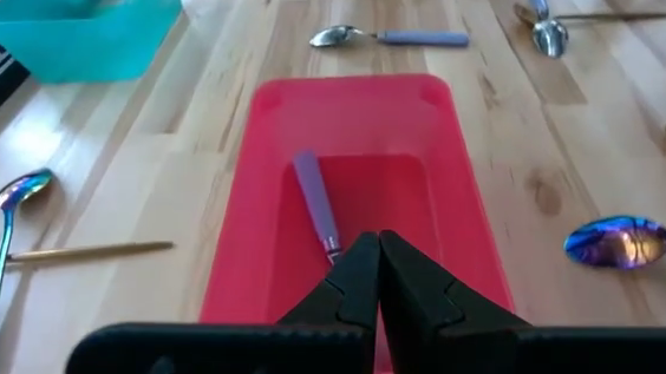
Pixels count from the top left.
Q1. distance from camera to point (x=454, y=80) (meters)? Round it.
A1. 0.35 meters, roughly.

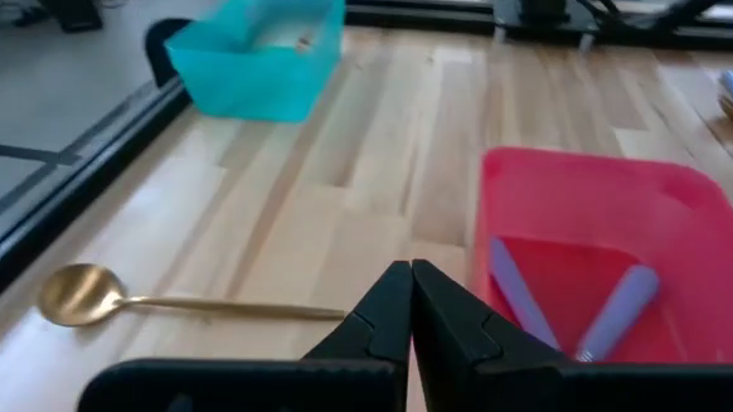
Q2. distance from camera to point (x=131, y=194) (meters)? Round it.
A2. 0.32 meters, roughly.

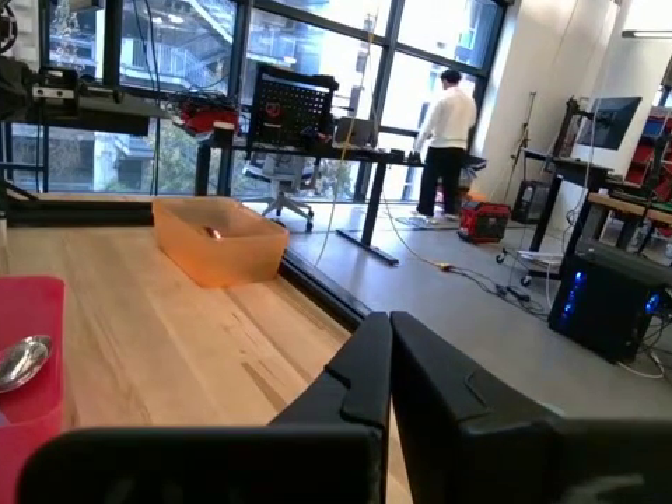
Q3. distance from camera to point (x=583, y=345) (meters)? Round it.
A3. 2.65 meters, roughly.

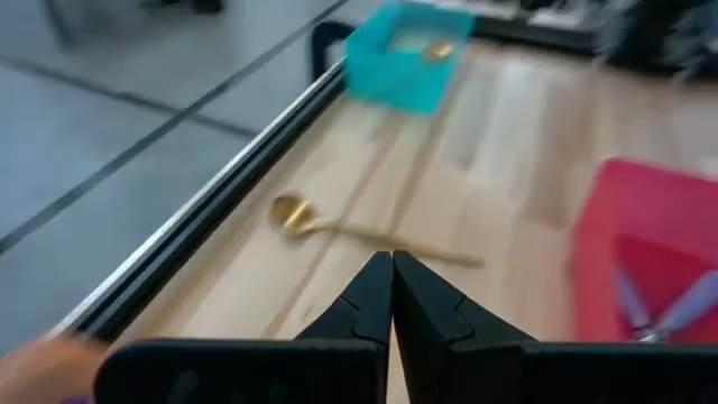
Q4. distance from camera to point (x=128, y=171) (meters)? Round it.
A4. 1.70 meters, roughly.

